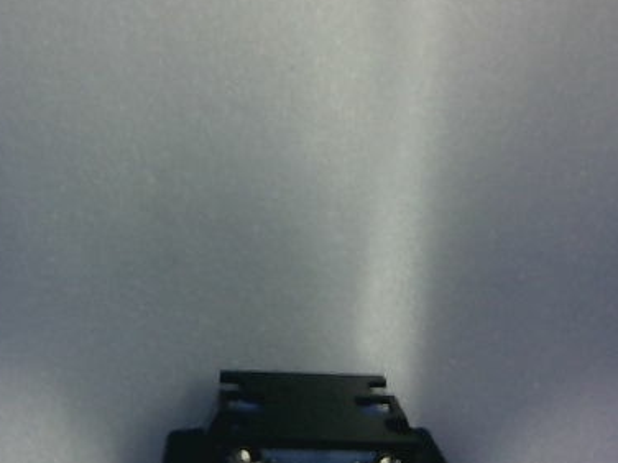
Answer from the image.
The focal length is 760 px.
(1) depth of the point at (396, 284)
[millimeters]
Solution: 158
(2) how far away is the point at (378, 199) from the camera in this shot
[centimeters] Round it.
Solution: 15
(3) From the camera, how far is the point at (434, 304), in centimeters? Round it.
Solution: 16
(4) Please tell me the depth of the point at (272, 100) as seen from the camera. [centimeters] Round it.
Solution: 14
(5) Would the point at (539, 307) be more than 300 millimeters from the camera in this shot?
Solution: No.
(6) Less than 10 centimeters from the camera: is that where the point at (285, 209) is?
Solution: No.
